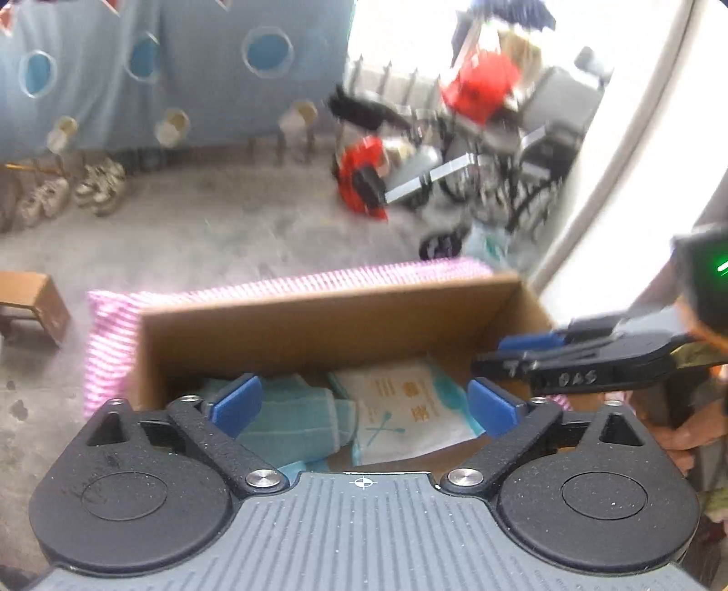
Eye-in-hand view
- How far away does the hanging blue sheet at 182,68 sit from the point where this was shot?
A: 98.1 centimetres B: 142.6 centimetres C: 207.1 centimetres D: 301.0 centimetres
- A
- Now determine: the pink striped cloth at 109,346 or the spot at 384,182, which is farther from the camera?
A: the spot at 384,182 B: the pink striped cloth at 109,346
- A
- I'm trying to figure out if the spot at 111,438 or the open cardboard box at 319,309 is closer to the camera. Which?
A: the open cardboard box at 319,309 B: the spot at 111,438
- B
